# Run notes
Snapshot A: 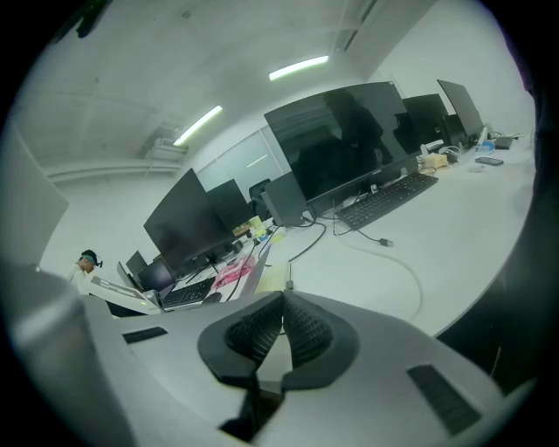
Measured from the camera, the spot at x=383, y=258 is 228 mm away.
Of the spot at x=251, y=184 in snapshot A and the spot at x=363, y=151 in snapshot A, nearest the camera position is the spot at x=363, y=151 in snapshot A.
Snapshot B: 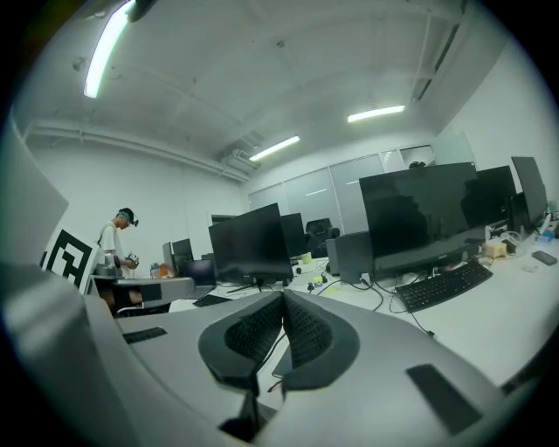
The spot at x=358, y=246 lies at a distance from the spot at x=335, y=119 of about 4091 mm.
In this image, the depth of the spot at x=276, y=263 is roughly 651 mm.
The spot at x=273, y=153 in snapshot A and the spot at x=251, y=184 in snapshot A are 956 mm apart.
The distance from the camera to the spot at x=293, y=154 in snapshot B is 3593 mm.
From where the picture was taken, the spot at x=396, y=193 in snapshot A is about 392 mm away.
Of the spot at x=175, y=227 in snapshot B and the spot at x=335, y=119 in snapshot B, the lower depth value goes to the spot at x=175, y=227 in snapshot B.
